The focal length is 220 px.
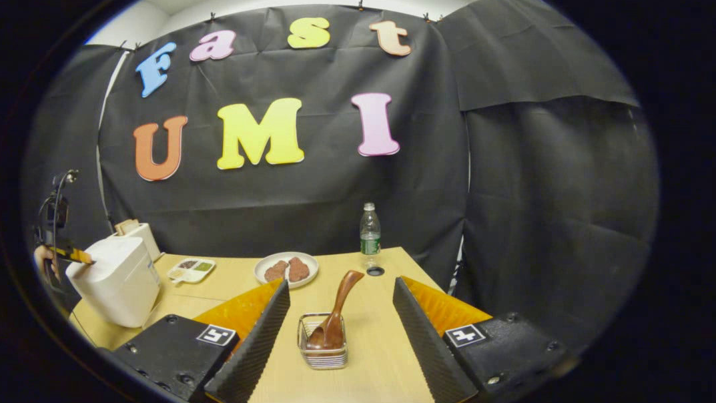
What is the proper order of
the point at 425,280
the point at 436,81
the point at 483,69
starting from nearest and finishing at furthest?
1. the point at 425,280
2. the point at 483,69
3. the point at 436,81

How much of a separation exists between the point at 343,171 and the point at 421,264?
659 millimetres

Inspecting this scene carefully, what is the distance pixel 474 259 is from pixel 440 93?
919 mm

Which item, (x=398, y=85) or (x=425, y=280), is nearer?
(x=425, y=280)

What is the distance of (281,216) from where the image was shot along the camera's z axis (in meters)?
0.813

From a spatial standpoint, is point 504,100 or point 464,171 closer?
point 504,100

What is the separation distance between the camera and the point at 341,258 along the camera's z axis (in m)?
0.735

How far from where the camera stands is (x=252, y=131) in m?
0.741

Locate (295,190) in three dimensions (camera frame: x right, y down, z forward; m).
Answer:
(-0.246, -0.049, 0.811)

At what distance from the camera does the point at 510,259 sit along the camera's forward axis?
685 mm

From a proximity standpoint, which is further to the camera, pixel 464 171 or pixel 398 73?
pixel 464 171

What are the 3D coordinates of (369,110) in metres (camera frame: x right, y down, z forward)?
(0.053, -0.423, 0.801)

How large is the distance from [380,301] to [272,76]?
1.019 metres

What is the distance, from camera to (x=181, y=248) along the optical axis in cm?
68.0

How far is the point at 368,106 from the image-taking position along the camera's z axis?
31.40 inches

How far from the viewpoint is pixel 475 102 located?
750 millimetres

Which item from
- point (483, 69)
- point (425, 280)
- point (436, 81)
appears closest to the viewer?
point (425, 280)

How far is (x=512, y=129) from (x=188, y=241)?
1.447 meters

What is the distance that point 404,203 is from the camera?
911mm

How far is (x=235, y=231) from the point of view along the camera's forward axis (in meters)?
0.773

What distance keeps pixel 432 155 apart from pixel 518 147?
40.3cm

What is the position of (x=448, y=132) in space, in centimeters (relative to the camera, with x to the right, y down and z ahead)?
(42.3, -35.8, 87.5)

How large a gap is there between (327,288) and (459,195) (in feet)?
2.478
